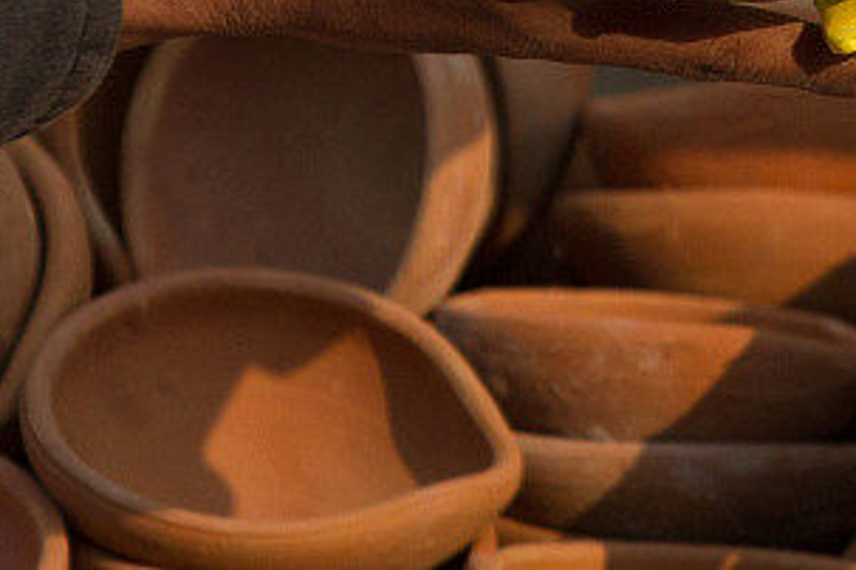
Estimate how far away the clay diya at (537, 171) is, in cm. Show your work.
Endpoints: (493, 58), (491, 261)
Physical size: about 4.9 cm
Apparent size = sqrt((493 - 491)^2 + (261 - 58)^2) = 203 px
Focal length: about 11720 px
Distance = focal length * physical size / apparent size = 11720 * 4.9 / 203 = 282.9 cm
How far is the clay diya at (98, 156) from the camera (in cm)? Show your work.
Endpoints: (120, 55), (109, 287)
Physical size: about 5.6 cm
Apparent size = sqrt((120 - 109)^2 + (287 - 55)^2) = 232 px
Distance = focal length * physical size / apparent size = 11720 * 5.6 / 232 = 282.9 cm
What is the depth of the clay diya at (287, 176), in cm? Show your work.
Endpoints: (120, 174), (500, 176)
Physical size: about 9.2 cm
Apparent size = sqrt((500 - 120)^2 + (176 - 174)^2) = 380 px
Distance = focal length * physical size / apparent size = 11720 * 9.2 / 380 = 283.7 cm
